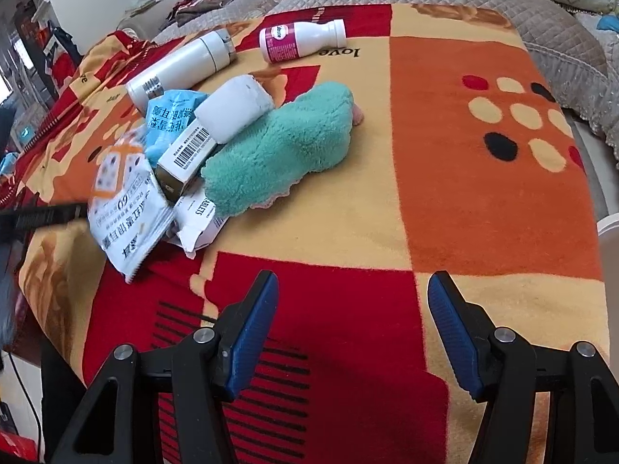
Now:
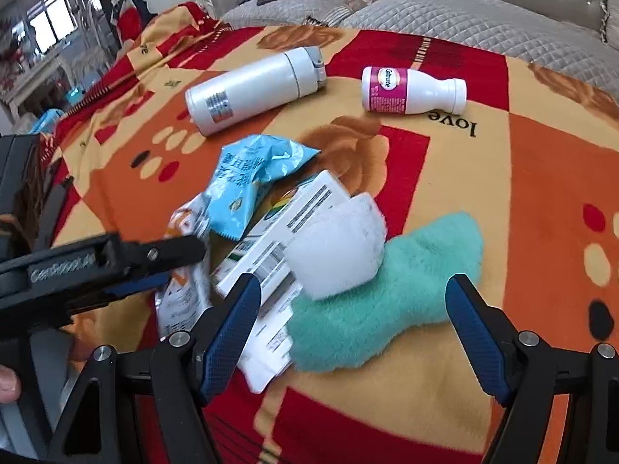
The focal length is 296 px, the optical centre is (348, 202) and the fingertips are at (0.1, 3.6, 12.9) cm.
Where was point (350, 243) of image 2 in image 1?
[236, 93]
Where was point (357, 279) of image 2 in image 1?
[246, 118]
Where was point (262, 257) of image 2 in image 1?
[187, 143]
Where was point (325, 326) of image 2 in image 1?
[227, 160]
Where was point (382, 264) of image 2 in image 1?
[267, 112]
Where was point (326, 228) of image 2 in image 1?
[221, 91]
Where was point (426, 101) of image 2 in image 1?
[313, 42]
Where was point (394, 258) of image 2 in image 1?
[276, 112]
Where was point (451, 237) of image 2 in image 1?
[319, 89]
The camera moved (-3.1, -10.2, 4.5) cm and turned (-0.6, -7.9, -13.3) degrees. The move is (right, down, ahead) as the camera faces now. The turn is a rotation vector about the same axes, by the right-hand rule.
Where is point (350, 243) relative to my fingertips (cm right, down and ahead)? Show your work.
In image 1: (236, 93)
Lens distortion: too large to triangulate
Depth by eye ≈ 13.1 cm
Right of the camera = (x − centre x) × depth ÷ focal length = (350 − 348) × 13.1 ÷ 296 = 0.1 cm
Down from the camera = (y − centre y) × depth ÷ focal length = (243 − 202) × 13.1 ÷ 296 = 1.8 cm
From the fingertips = (right, down, depth) − fingertips = (0.1, 1.8, 13.1) − (0.1, 3.6, 12.9) = (0.0, -1.8, 0.2) cm
If I closed now, would that point be between the fingertips? maybe
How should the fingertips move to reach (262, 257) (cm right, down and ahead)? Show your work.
In image 1: (187, 143)
Lens distortion: too large to triangulate
Depth by eye ≈ 16.3 cm
Right of the camera ≈ -5.0 cm
Down from the camera ≈ 3.2 cm
From the fingertips = (right, down, depth) − fingertips = (-5.0, 3.2, 16.3) − (0.1, 3.6, 12.9) = (-5.1, -0.4, 3.4) cm
If I closed now, would that point be between the fingertips? no
